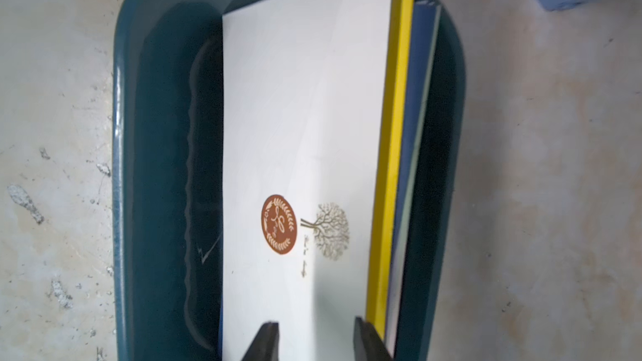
Q: If someone looked at this image through the back of the sheet, on which side of the white envelope at (308, 109) would they see the navy envelope at (418, 109), left or right?
A: left
Q: From the viewpoint of someone standing in front of the camera but facing away from the lens, on which side, right or left, does the navy envelope at (418, 109) sit relative to the white envelope at (308, 109)?
A: right
